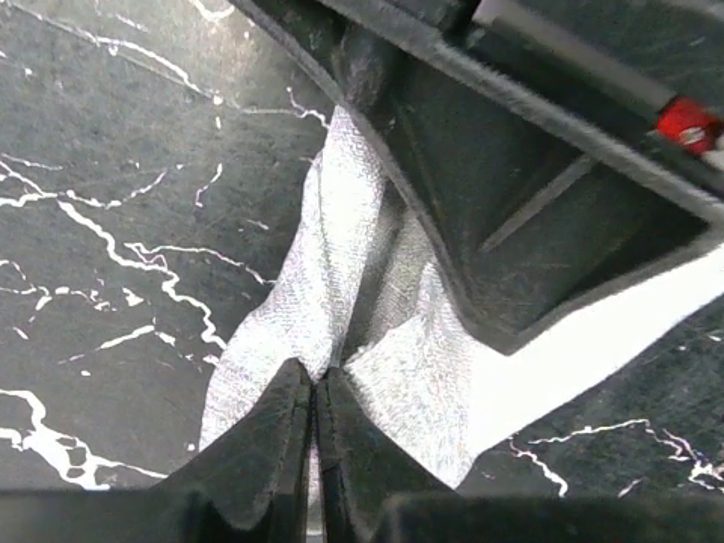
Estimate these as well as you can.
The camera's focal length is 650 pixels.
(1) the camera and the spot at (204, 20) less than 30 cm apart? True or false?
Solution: true
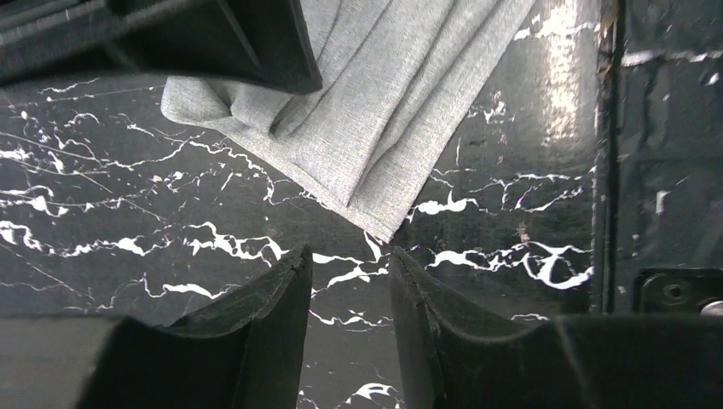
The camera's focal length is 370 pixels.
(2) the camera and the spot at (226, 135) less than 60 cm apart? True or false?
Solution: true
